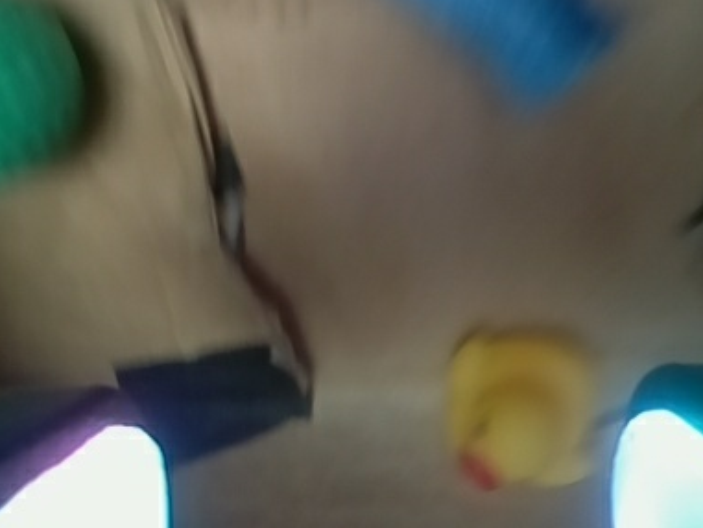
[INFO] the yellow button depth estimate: Not in view
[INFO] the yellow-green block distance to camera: Not in view
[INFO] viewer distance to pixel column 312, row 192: 13.6 cm
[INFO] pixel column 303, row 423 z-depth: 16.3 cm
